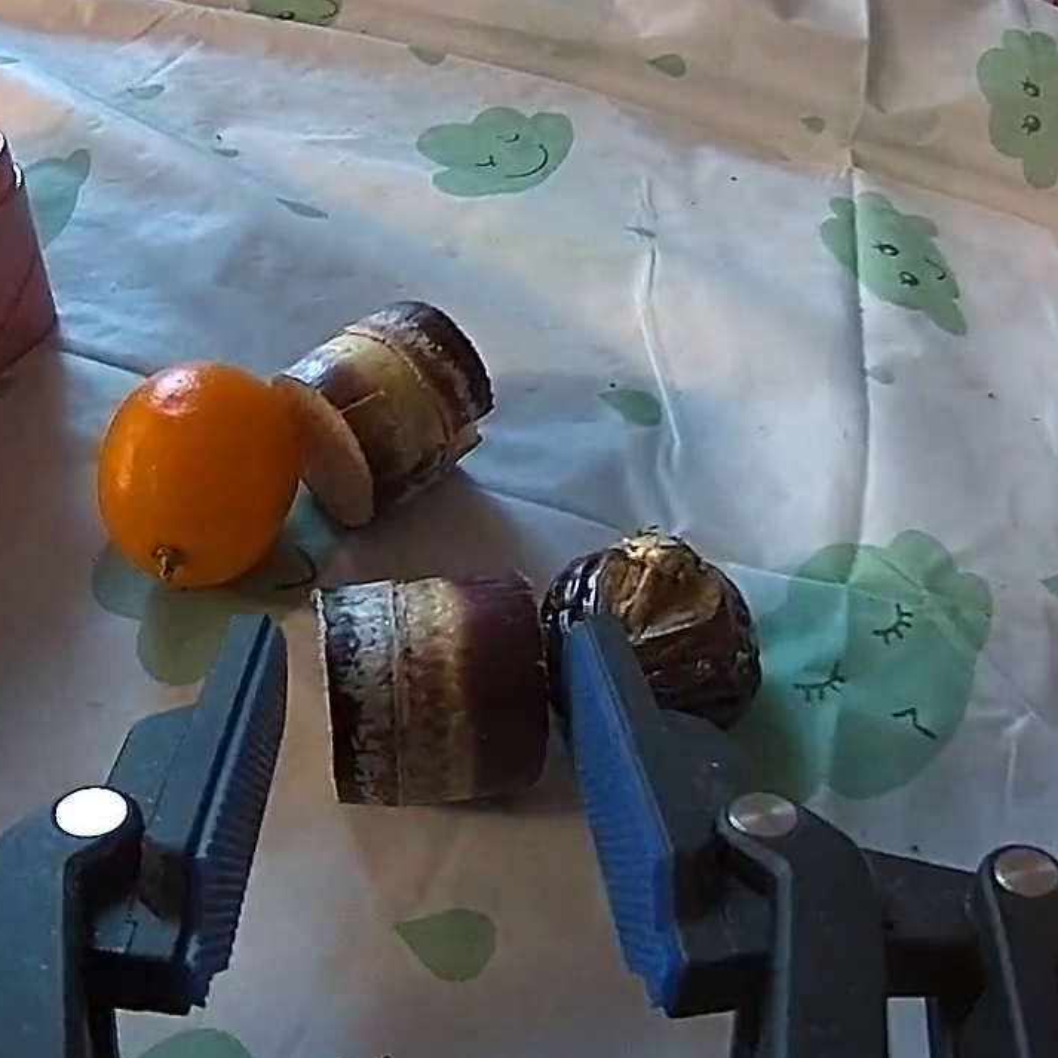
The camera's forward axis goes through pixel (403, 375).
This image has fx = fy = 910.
Input: I need the 3D location of the tangerine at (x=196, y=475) in the camera's coordinate frame (x right, y down, z forward). What is it in metres?
Output: -0.034, 0.011, 0.139
